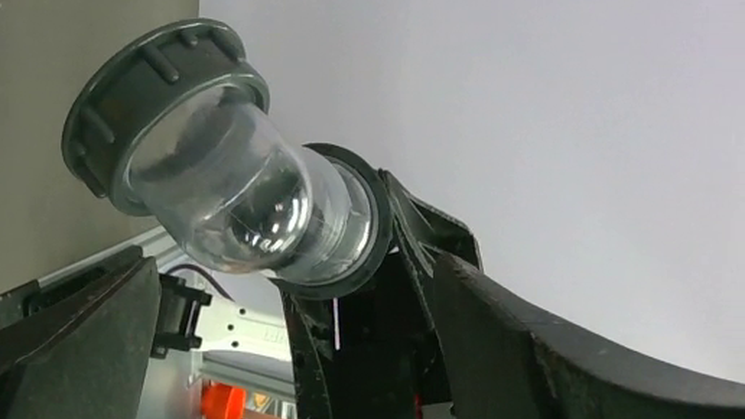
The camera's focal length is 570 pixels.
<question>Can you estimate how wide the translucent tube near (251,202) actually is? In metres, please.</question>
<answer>around 0.044 m</answer>
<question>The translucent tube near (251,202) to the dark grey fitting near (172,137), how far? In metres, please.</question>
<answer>around 0.030 m</answer>
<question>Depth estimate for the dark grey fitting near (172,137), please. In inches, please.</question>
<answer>around 6.4 in</answer>
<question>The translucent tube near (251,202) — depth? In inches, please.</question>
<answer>around 6.3 in</answer>
